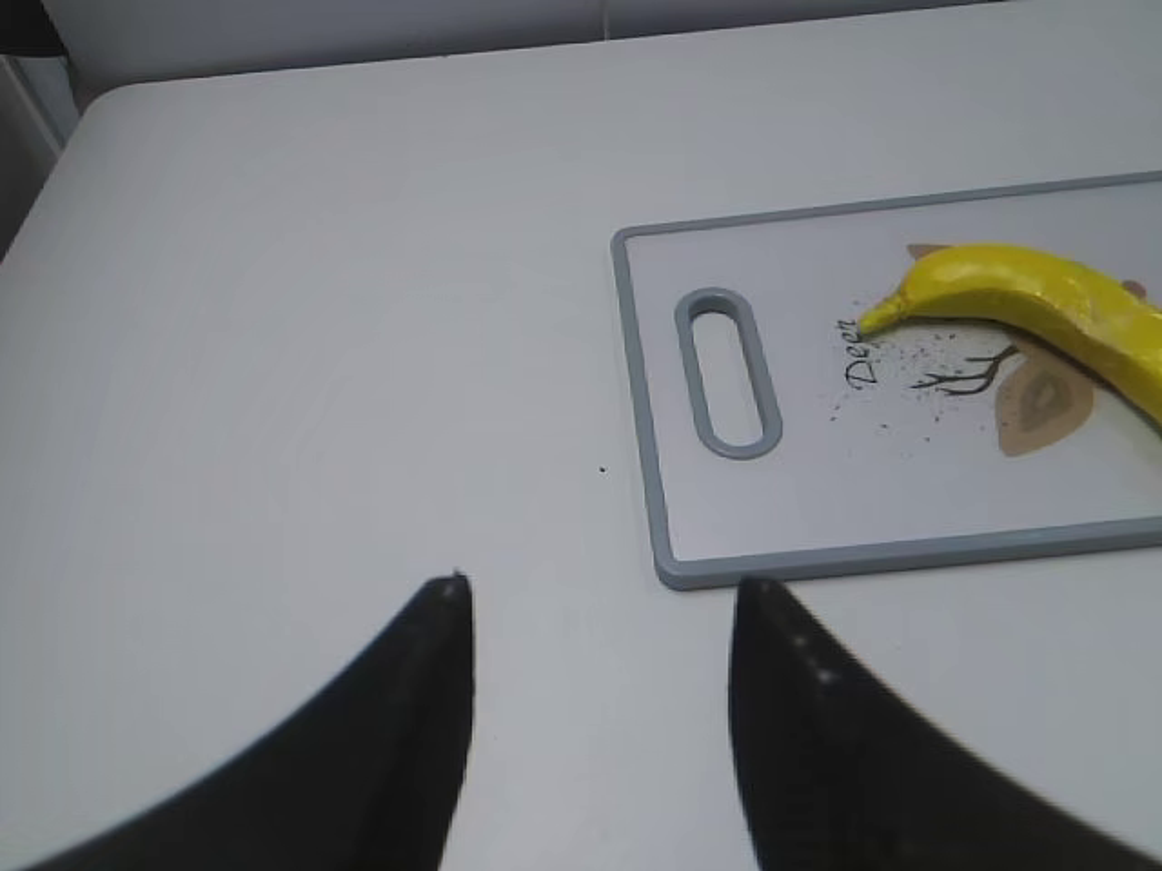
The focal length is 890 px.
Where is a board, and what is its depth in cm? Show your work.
Position in the image: (934, 443)
Endpoints: (634, 412), (1079, 366)
Size in pixels = √((1079 - 634)² + (412 - 366)²) = 447 px
Physical size ≈ 19.9 cm
Distance from the camera = focal length × physical size / size in pixels = 890 × 19.9 / 447 = 39.6 cm
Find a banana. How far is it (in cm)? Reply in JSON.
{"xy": [1035, 291], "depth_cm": 39.7}
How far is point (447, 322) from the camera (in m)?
0.454
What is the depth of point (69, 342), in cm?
46.4
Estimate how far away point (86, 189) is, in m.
0.547
